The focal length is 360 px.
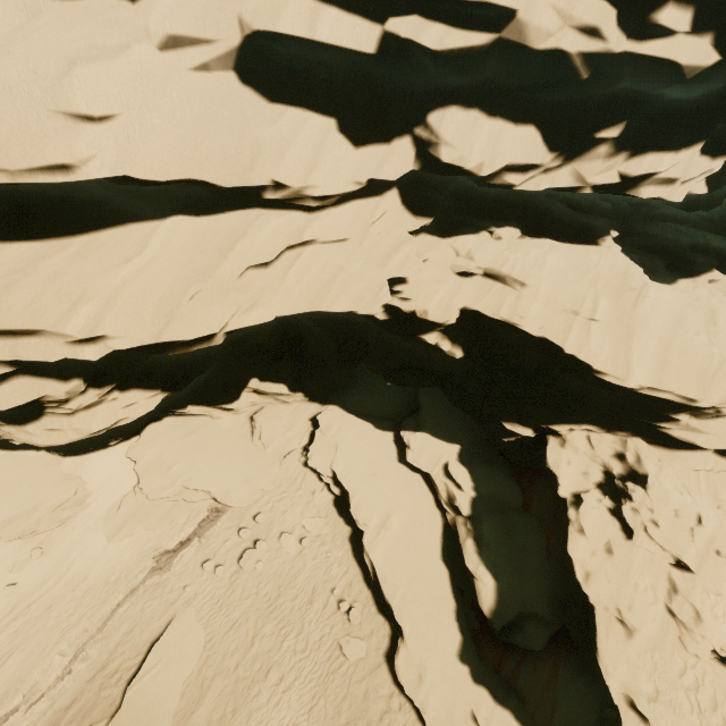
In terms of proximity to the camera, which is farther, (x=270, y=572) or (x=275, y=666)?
(x=270, y=572)

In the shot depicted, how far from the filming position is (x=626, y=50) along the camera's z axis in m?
7.52

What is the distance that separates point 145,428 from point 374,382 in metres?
12.8

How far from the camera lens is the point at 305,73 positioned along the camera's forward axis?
827 centimetres

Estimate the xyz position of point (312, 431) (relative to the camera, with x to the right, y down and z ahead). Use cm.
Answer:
(-276, 375, 1983)

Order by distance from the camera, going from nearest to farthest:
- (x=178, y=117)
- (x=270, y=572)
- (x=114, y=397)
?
1. (x=178, y=117)
2. (x=114, y=397)
3. (x=270, y=572)

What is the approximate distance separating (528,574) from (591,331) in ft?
28.7

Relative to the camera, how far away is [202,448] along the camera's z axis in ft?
63.0

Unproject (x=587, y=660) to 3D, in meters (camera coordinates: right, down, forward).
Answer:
(6.52, 8.66, 10.56)

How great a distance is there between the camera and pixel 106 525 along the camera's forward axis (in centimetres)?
1694

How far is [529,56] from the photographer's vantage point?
7633mm

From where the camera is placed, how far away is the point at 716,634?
9062 millimetres

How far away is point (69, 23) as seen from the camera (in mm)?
6184

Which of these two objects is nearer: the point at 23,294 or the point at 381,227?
the point at 23,294

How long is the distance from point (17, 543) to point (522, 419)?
2333 cm

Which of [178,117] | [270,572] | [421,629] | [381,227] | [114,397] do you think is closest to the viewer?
[178,117]

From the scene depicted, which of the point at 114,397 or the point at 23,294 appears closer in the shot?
the point at 23,294

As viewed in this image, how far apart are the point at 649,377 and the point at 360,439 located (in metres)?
12.4

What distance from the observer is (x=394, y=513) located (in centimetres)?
1578

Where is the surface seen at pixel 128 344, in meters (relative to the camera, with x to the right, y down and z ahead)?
(-4.96, -0.40, 7.68)

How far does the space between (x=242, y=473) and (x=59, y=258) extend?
12932 mm

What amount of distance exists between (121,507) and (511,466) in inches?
720

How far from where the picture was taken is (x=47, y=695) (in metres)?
13.3
